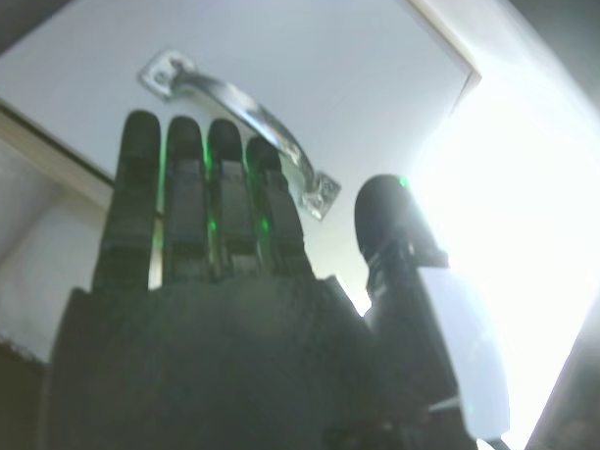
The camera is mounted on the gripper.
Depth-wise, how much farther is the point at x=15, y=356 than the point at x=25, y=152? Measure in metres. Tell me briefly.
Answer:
Roughly 0.174 m farther from the camera.
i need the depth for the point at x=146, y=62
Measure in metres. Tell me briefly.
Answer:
Depth: 0.215 m.
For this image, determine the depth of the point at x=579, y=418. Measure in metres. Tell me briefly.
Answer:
Close to 1.561 m.
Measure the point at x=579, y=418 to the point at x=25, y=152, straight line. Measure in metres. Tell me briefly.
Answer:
Best guess: 2.479 m.
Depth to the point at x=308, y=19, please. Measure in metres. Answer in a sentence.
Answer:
The camera is 0.265 m from the point at x=308, y=19.
